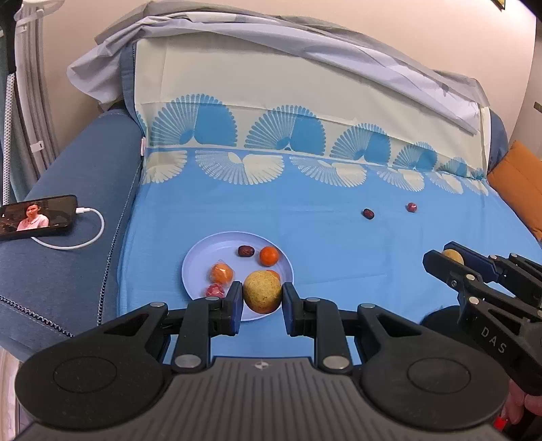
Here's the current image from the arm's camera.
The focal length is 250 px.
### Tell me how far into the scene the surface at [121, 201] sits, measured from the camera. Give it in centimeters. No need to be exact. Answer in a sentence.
Relative to the camera, the surface at [121, 201] sits at a depth of 49 cm.

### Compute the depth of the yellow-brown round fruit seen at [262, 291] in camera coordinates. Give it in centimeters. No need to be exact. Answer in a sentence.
The camera sees the yellow-brown round fruit seen at [262, 291] at a depth of 13 cm.

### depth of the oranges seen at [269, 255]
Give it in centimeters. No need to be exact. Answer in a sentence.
Relative to the camera, the oranges seen at [269, 255] sits at a depth of 48 cm.

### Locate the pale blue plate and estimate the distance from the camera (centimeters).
[200, 257], 47 cm

